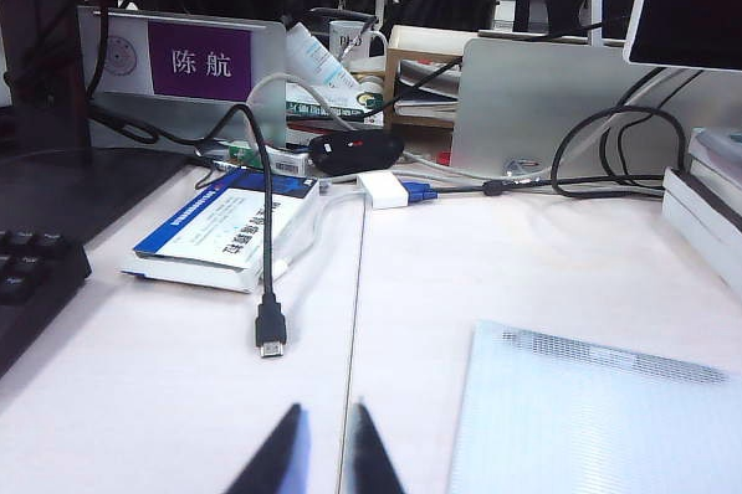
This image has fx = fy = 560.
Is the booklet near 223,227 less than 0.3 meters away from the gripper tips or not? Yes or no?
no
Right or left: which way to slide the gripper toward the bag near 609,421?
right
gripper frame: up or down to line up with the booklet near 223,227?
down
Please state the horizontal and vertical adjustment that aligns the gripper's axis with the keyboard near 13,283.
left 22.6 centimeters / down 14.2 centimeters
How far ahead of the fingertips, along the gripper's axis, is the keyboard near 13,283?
about 22.0 centimeters
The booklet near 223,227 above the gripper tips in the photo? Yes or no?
yes
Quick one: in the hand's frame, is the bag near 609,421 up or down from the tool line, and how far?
down 20.0 centimeters
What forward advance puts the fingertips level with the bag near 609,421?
about 16.7 centimeters
